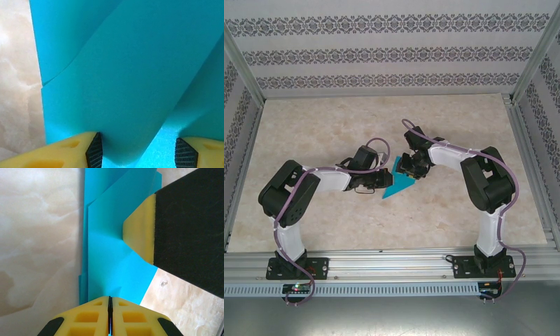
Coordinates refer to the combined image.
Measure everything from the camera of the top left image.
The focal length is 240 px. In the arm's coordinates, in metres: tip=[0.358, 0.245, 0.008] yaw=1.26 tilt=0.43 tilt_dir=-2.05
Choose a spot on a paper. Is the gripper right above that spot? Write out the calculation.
Paper: at (149, 49)
Going straight down, the gripper lands at: (143, 143)
Gap right in the picture: about 0.002 m
Gap up in the picture: about 0.040 m
Picture right, in the arm's axes = (cos(yaw), sin(yaw)) = (cos(1.26), sin(1.26)) = (0.306, 0.952)
Picture up, in the arm's axes = (-sin(yaw), cos(yaw)) = (-0.952, 0.306)
Move = gap right * picture right + gap up * picture up = 0.002 * (0.306, 0.952) + 0.040 * (-0.952, 0.306) = (-0.037, 0.014) m
Target = tip + move = (0.358, 0.245) + (-0.037, 0.014) = (0.321, 0.259) m
Distance to move = sqrt((-0.037)^2 + 0.014^2) = 0.040 m
Lined up (within 0.02 m)? 0.040 >= 0.02, so no
